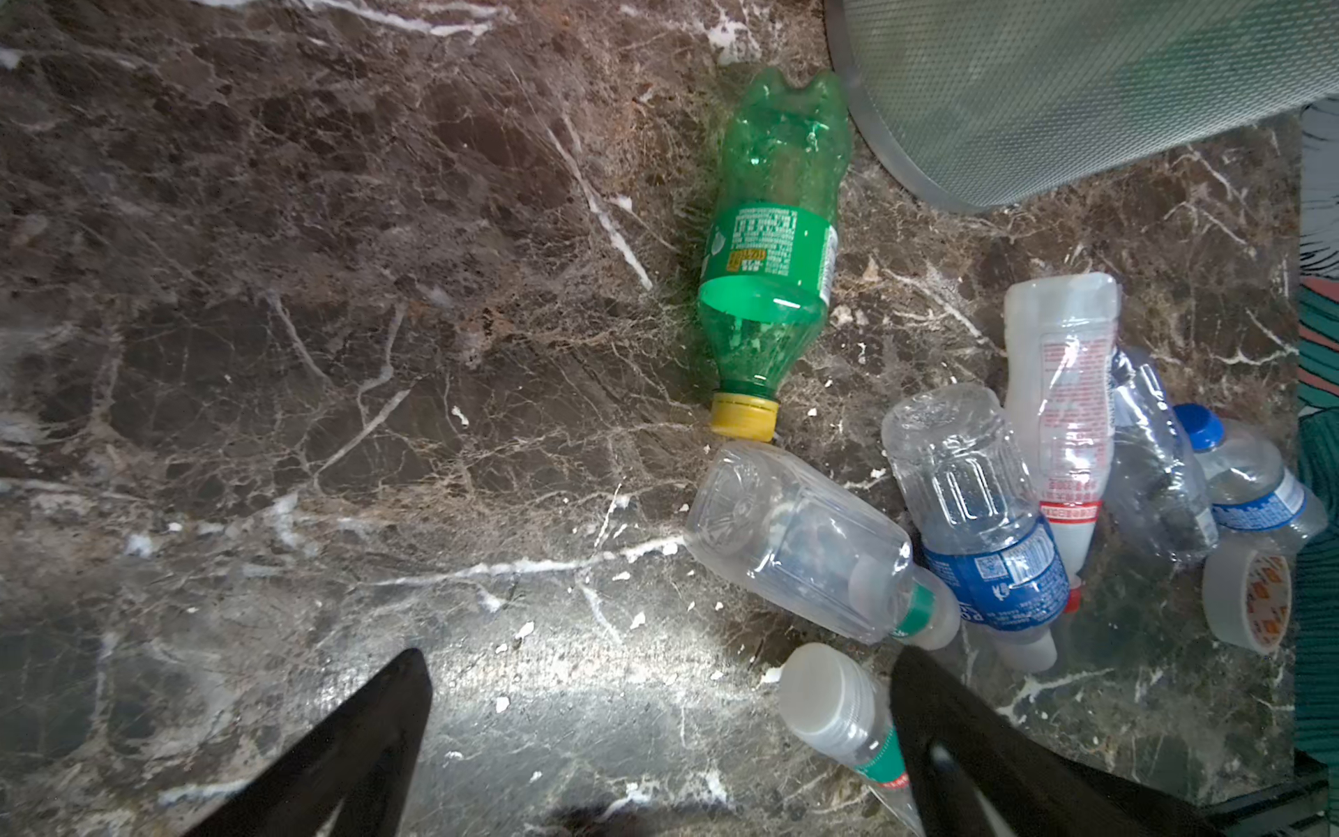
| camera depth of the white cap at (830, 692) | 21.4cm. |
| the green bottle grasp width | 5.8cm. |
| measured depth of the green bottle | 19.9cm. |
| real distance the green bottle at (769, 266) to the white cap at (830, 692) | 18.1cm. |
